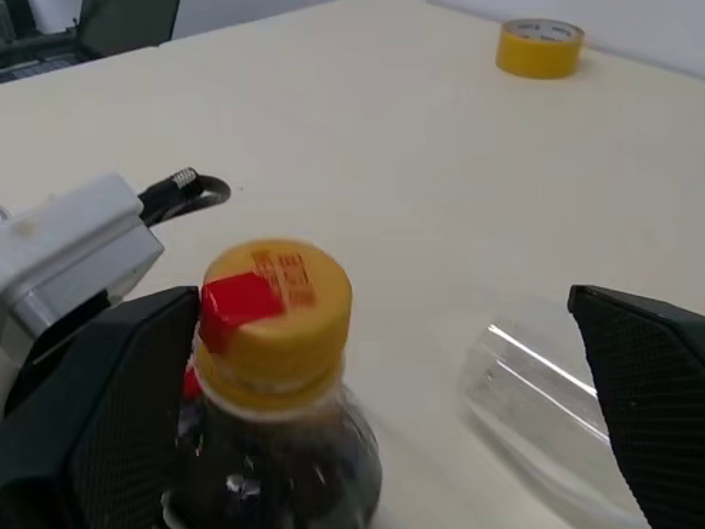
Operator: How far does the spot at (697, 346) lie from the point of view of this shot?
Robot: Approx. 74mm.
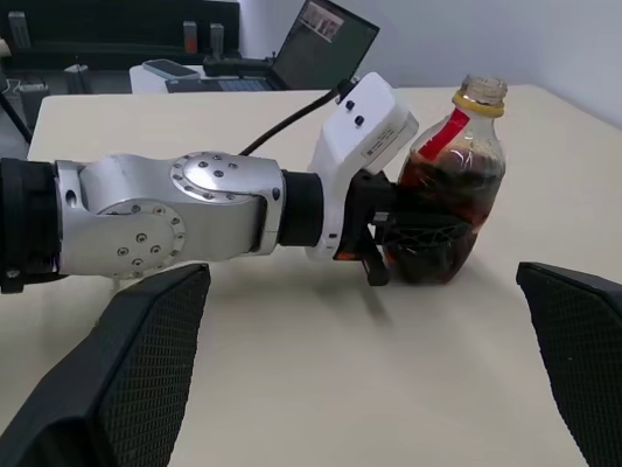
Operator: How far does the spot at (89, 269) lie from the point of view of this shot?
Robot: Approx. 235mm.
